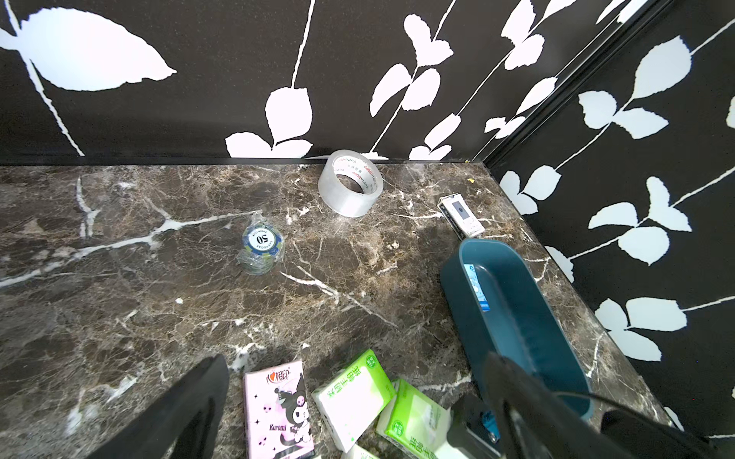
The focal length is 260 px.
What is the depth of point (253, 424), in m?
0.214
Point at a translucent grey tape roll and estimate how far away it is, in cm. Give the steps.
Position in the image: (350, 203)
Edges: (324, 167), (375, 200)
Size in the image = √((375 − 324)² + (200 − 167)²) = 61 px
Physical size ≈ 9.1 cm
Depth = focal length × physical size / size in the image = 260 × 9.1 / 61 = 38.8 cm
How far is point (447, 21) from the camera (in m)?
0.372
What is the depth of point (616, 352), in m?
0.554
